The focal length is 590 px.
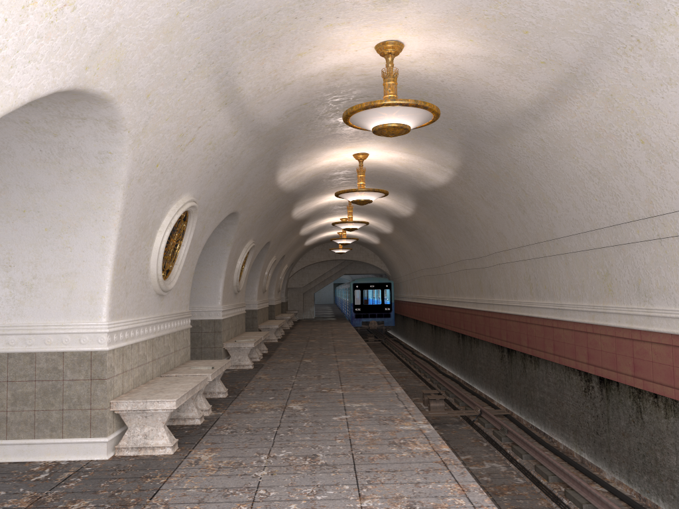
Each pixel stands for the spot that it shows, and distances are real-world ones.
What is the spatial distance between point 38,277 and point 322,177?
7.80 m

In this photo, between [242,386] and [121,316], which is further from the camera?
[242,386]

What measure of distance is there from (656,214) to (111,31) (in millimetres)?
5309

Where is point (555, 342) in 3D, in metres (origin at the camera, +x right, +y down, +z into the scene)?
(3.38, 1.38, 9.17)

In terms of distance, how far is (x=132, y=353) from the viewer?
6085 millimetres

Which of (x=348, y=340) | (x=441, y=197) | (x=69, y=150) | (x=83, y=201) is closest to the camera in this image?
(x=69, y=150)

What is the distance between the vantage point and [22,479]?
4.76 meters

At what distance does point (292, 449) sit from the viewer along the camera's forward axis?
18.1 feet

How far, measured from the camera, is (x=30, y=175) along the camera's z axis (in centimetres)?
499

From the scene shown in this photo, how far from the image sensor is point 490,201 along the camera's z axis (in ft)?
33.9

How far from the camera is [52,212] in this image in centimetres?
523

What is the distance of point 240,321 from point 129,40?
10.5 m

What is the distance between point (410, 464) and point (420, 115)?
10.8 ft

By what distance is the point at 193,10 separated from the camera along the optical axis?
4.11 meters

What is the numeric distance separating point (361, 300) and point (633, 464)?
72.0 feet

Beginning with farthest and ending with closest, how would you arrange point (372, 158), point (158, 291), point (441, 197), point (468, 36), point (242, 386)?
point (441, 197) > point (372, 158) > point (242, 386) > point (158, 291) > point (468, 36)

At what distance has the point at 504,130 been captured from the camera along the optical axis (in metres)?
7.65

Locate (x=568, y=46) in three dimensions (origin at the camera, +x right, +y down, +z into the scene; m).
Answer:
(2.05, -1.86, 5.26)

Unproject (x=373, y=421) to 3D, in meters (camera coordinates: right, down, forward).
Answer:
(0.39, 1.88, 6.64)

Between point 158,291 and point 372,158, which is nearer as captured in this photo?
point 158,291

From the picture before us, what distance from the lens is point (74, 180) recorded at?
5056 mm

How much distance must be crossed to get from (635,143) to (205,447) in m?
5.09

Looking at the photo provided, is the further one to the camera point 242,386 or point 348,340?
point 348,340
